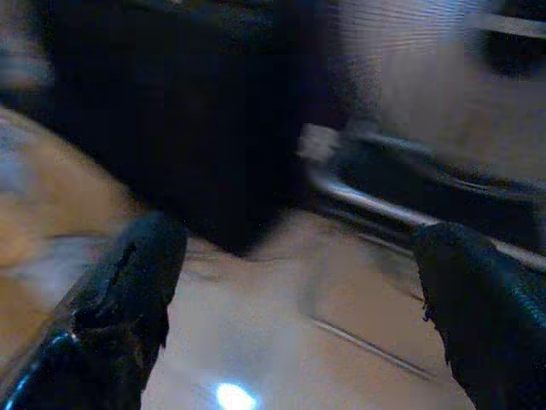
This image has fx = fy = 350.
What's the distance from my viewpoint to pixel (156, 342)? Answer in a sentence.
Seen from the camera, pixel (156, 342) lies at a depth of 0.072 meters.
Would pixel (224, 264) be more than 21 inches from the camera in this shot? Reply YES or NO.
YES
